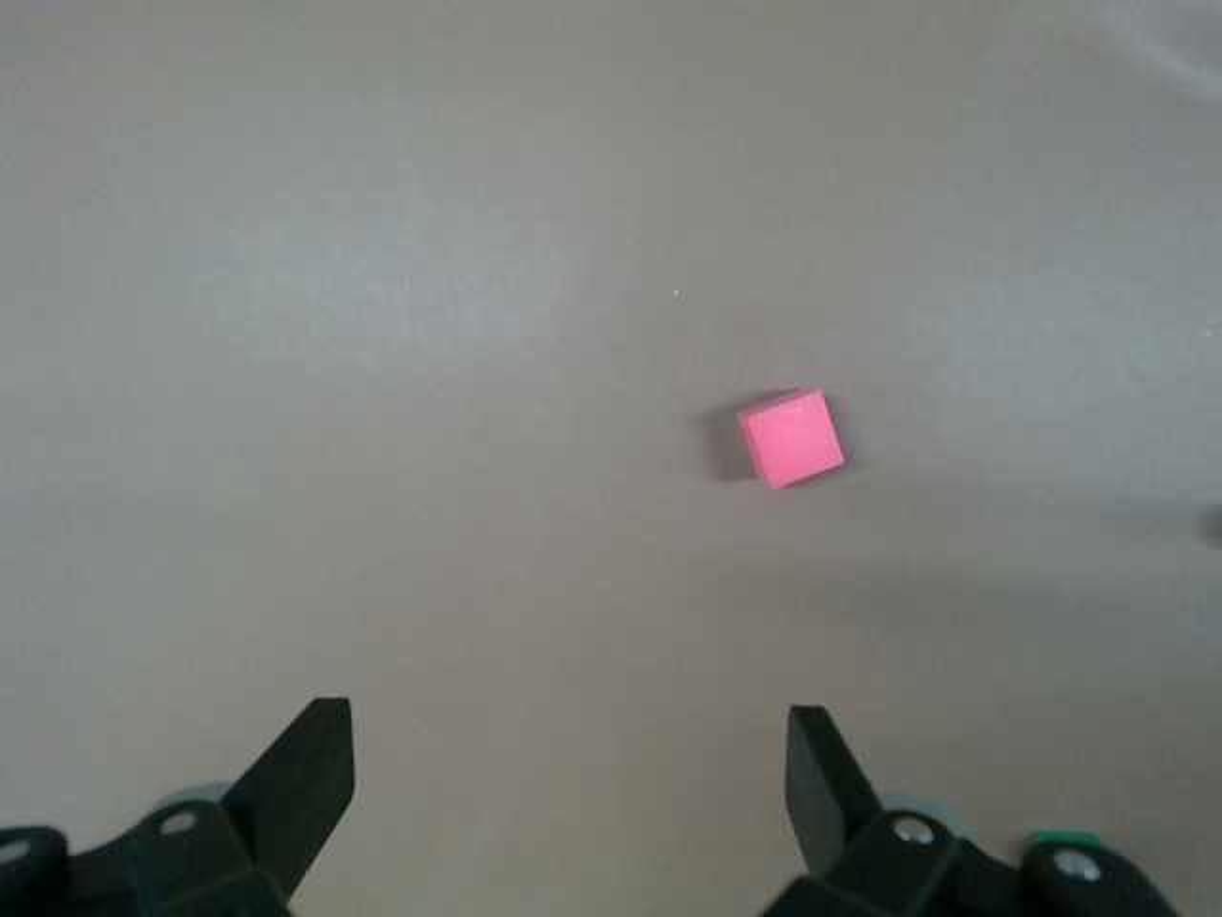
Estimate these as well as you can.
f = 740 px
Q: Can you estimate how wide the pinkish-red foam cube actually is?
A: Approx. 6.3 cm.
